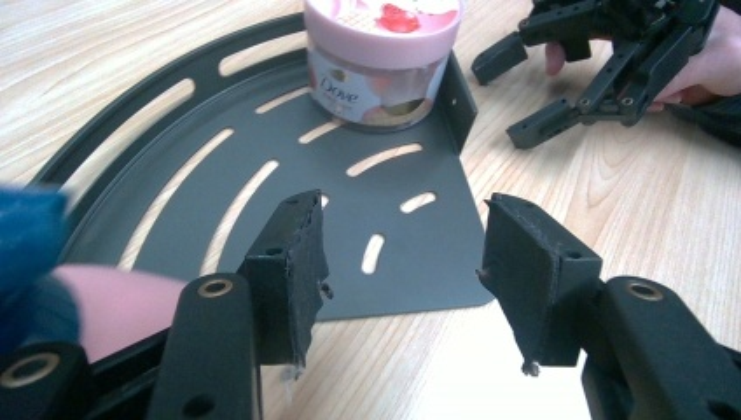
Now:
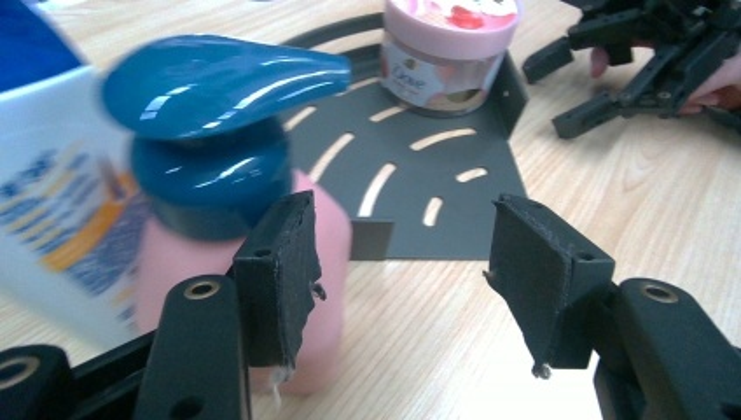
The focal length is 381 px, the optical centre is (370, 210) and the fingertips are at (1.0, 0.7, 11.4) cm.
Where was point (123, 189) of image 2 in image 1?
out of view
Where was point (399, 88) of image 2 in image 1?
[329, 102]
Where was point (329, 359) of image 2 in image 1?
out of view
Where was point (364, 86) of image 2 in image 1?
[291, 100]
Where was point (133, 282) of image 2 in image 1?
out of view
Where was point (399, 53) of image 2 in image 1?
[324, 62]
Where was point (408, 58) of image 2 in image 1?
[335, 69]
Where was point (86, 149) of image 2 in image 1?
out of view
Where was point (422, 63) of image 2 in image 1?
[351, 74]
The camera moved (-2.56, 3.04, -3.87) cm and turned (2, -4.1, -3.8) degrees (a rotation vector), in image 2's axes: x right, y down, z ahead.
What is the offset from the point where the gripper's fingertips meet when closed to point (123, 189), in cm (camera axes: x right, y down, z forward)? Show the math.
In image 1: out of view, so can't triangulate
Estimated depth ≈ 11.6 cm
Right of the camera = (x − centre x) × depth / focal length = (123 − 370) × 11.6 / 381 = -7.5 cm
Down from the camera = (y − centre y) × depth / focal length = (189 − 210) × 11.6 / 381 = -0.6 cm
Offset = (right, down, depth) − fingertips = (-7.5, -0.6, 11.6) − (1.0, 0.7, 11.4) = (-8.5, -1.3, 0.2) cm
Between the fingers? no
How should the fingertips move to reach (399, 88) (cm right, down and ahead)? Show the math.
In image 1: (329, 102)
Lens distortion: small
Corrected for the turn = (329, 102) rotated by (-2, 4.1, 3.8) degrees = (363, 115)
Shift in x = 363 − 399 = -36 px
Pixels from centre = 363 − 370 = -7 px
Depth = (focal length × move right − pixels from centre × move ahead) / shift = (381 × (-2.56) − (-7) × (-3.87)) / (-36) = (-975.36 − 27.09) / (-36) = -1002.45 / (-36) = 27.8 cm
Right of the camera = (x − centre x) × depth / focal length = (399 − 370) × 27.8 / 381 = 2.1 cm
Down from the camera = (y − centre y) × depth / focal length = (88 − 210) × 27.8 / 381 = -8.9 cm
Offset = (right, down, depth) − fingertips = (2.1, -8.9, 27.8) − (1.0, 0.7, 11.4) = (1.1, -9.6, 16.4) cm
Between the fingers? no
